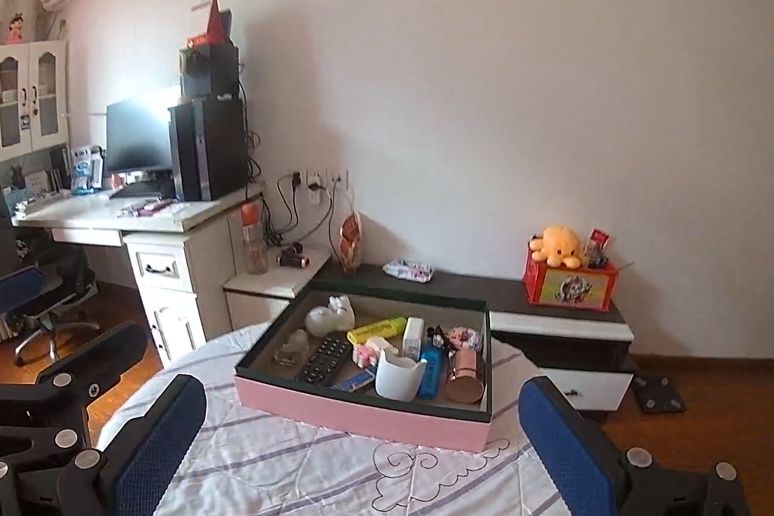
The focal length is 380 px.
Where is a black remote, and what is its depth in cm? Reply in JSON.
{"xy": [325, 359], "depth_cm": 47.0}
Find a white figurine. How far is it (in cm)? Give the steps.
Position in the image: (330, 316)
Edge pixels: (304, 321), (353, 311)
Size in the image = √((353 − 304)² + (321 − 311)²) = 50 px
Real size ≈ 7.1 cm
Distance = focal length × real size / size in the image = 380 × 7.1 / 50 = 54.0 cm
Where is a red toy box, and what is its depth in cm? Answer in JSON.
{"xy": [570, 283], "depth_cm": 116.9}
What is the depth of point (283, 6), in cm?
121.3
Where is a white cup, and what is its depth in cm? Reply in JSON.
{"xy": [399, 372], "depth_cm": 40.3}
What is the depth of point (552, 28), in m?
1.017
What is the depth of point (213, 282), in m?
1.260
